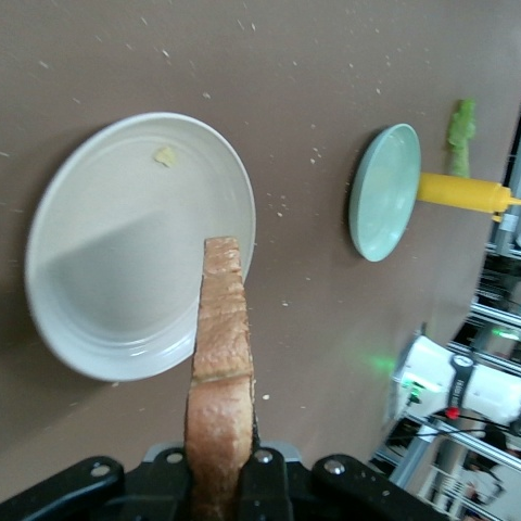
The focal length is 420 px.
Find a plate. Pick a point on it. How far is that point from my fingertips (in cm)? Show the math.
Where the fingertips would meet: pixel (226, 424), depth: about 16.4 cm
Plate: pixel (156, 183), depth: about 31.0 cm
Forward = object depth - fingertip depth = 31.0 - 16.4 = 14.6 cm
Right of the fingertips: about -6.1 cm
Down from the fingertips: about -12.2 cm
Total distance = sqrt(forward^2 + right^2 + down^2) = sqrt(14.6^2 + (-6.1)^2 + (-12.2)^2) = 20.0 cm
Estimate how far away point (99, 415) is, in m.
0.336
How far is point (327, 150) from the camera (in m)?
0.486
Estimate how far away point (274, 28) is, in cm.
36.7
